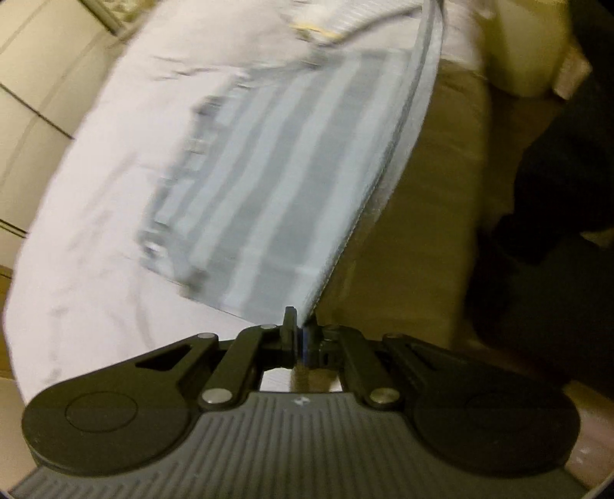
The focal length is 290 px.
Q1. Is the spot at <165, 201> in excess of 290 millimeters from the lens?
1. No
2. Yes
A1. 2. Yes

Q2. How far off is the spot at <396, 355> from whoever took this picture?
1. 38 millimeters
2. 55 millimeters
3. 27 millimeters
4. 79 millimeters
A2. 4. 79 millimeters

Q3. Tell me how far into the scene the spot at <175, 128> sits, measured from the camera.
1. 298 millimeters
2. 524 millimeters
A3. 2. 524 millimeters

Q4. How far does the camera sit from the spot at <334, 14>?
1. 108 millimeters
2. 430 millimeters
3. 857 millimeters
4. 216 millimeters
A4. 2. 430 millimeters

